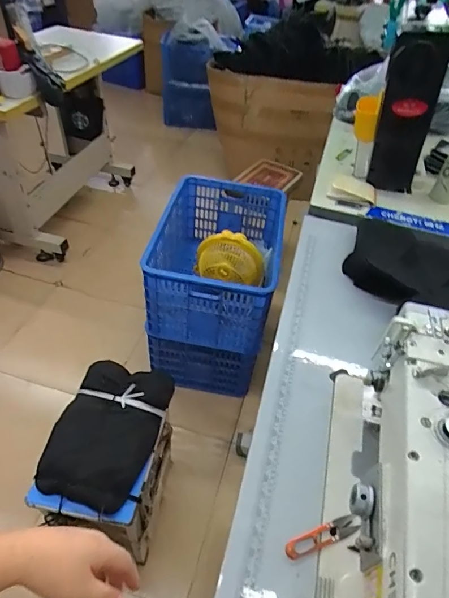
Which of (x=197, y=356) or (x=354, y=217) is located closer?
(x=354, y=217)

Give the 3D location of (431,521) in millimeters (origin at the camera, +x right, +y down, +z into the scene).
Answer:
(192, 207, 364)

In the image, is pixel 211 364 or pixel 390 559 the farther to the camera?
pixel 211 364

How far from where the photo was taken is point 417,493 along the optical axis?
1.262 ft

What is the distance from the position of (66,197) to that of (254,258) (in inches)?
53.27

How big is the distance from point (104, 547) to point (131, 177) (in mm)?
2442

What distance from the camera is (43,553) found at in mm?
360

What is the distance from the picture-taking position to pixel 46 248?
73.08 inches

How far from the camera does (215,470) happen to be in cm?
137.5

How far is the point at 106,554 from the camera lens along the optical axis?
39.1 cm

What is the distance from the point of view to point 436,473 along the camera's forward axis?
39.9 cm

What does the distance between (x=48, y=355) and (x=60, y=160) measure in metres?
1.23

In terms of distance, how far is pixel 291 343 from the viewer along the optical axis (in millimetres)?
799

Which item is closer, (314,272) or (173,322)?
(314,272)

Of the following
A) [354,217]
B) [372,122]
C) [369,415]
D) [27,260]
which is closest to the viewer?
[369,415]

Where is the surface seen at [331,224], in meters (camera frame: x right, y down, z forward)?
(0.301, -0.210, 1.105)

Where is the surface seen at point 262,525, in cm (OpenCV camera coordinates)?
(5.4, 32.4, 56.1)

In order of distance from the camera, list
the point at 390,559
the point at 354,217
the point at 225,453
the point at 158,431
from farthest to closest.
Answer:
the point at 225,453, the point at 354,217, the point at 158,431, the point at 390,559

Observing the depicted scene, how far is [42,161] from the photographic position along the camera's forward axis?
6.153 ft

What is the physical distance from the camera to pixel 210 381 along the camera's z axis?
149.5 cm

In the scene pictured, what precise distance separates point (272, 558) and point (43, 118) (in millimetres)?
1827

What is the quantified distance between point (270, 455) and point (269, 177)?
1.53 metres

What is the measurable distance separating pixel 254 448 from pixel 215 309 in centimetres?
62.0
